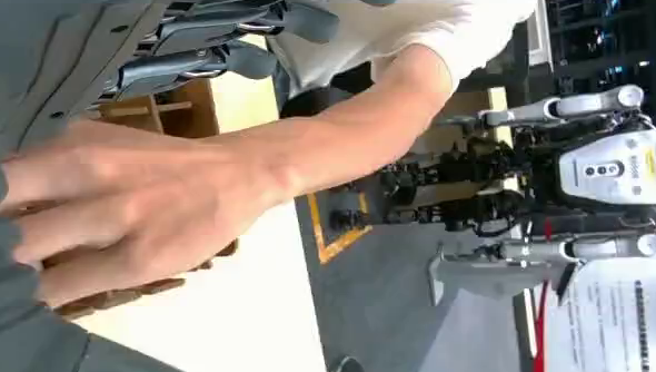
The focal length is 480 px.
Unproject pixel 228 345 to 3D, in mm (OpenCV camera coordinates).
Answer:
(-100, 162, 484)

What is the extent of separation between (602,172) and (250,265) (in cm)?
174.2

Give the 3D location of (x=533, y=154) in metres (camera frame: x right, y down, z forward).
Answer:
(0.894, -0.137, 2.083)

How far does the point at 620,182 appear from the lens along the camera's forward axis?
1798 mm

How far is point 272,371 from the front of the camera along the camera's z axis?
0.55 metres

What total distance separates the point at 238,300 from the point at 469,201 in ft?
6.15

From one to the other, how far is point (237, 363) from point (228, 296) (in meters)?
0.07

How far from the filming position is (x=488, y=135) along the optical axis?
2.26 meters

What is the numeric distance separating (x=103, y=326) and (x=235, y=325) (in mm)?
159

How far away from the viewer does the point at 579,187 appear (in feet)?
6.17

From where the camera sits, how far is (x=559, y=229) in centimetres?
207.0

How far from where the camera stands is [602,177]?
1.83 m

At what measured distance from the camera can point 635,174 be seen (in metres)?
1.77

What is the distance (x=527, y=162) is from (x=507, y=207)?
219 millimetres

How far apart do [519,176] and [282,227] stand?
5.816 ft

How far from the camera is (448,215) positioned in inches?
90.70

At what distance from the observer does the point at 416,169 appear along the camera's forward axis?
2487mm

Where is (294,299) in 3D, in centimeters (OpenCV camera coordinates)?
(-4.2, 14.1, 59.6)
